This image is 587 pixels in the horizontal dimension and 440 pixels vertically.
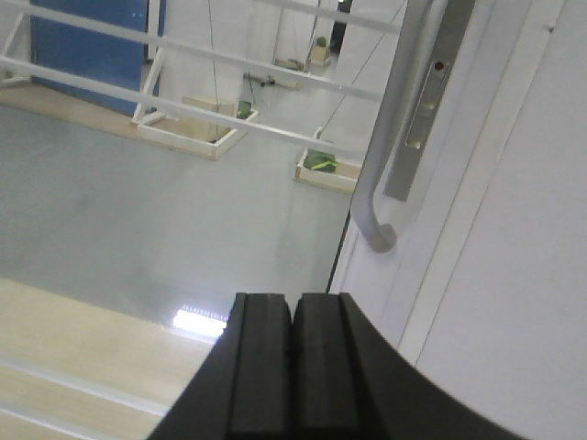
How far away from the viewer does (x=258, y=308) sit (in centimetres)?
10.4

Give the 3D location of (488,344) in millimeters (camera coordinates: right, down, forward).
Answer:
(262, 182, 601)

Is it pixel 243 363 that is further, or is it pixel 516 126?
pixel 516 126

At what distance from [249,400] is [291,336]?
21 mm

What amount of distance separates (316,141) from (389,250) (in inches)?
6.54

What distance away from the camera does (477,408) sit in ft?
2.041

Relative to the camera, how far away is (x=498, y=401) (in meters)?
0.629

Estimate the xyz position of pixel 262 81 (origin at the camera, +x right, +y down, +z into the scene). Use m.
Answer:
(-0.030, -0.141, 0.511)

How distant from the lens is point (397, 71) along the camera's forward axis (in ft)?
1.527

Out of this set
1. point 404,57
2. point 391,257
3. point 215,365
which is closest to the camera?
point 215,365

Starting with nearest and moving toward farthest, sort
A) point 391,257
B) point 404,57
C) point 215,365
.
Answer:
point 215,365, point 404,57, point 391,257

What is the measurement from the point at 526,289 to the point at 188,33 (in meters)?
0.502

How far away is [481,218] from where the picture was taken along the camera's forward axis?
0.541 m

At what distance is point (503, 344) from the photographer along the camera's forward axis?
1.959ft

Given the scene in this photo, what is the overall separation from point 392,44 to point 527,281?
33.0 centimetres

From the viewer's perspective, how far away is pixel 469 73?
487 mm

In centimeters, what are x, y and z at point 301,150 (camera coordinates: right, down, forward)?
(1.4, -6.7, 54.6)

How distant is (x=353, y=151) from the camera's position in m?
0.536

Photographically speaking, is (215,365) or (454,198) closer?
(215,365)

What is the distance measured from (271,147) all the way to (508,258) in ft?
1.045

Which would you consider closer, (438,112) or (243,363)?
(243,363)

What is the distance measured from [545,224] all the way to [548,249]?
3.3cm

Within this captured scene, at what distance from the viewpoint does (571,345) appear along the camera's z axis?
570mm
